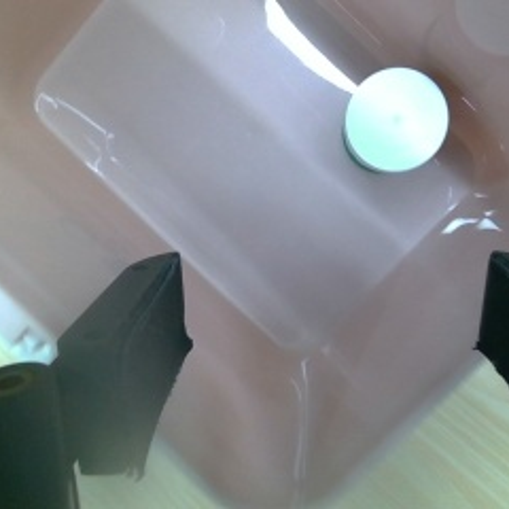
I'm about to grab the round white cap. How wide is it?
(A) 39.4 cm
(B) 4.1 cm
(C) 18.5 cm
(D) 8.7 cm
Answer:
(B) 4.1 cm
